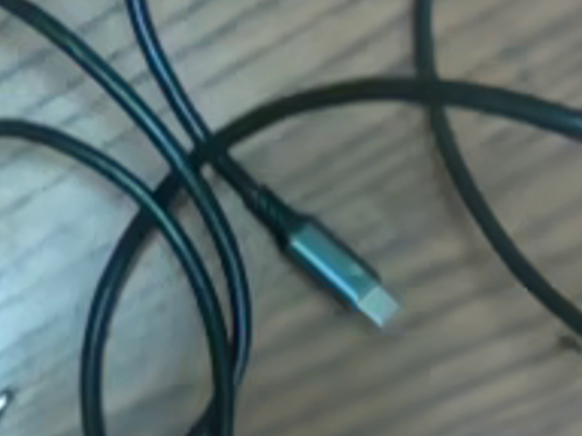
distance from the spot at (359, 316) to the spot at (162, 19) (inches)	3.5
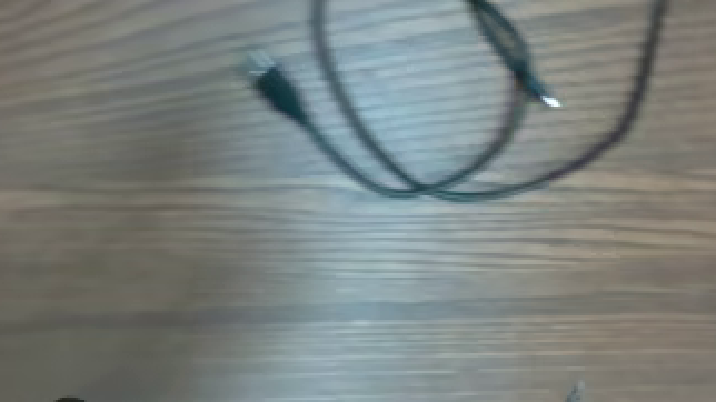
distance from the spot at (307, 225) to the spot at (179, 161) (inches)	3.1
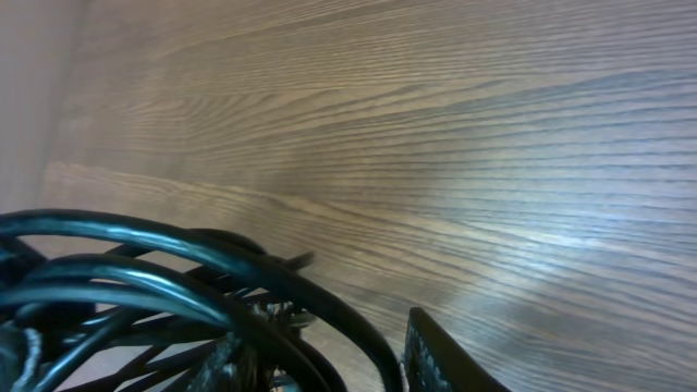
distance from the spot at (574, 68) to the spot at (396, 325) (inches)	9.6
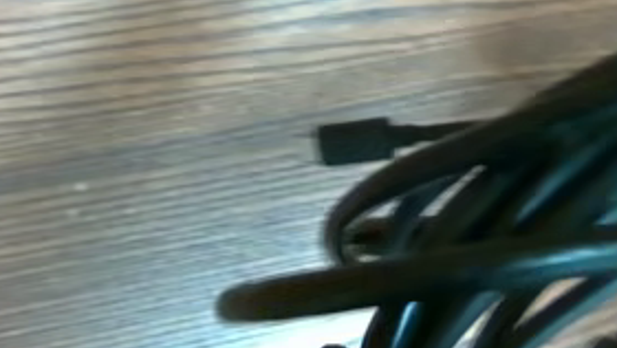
distance from the spot at (305, 230) to the spot at (250, 331) (inches)	1.9
